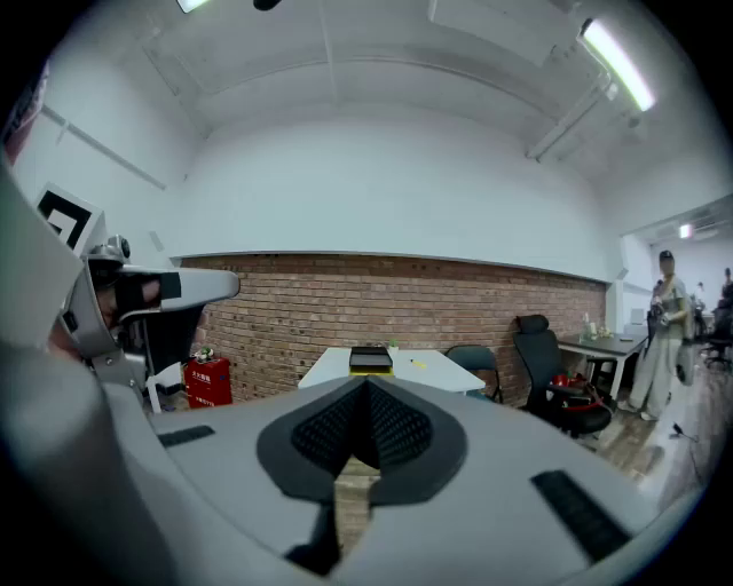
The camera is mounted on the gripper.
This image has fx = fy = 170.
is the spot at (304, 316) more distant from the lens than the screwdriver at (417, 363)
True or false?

True.

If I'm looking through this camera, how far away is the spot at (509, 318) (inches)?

47.1

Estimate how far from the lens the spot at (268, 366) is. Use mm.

1192

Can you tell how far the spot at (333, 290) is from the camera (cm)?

122.9

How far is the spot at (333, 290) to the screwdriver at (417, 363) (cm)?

74.0

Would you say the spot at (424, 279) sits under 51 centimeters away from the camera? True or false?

False.

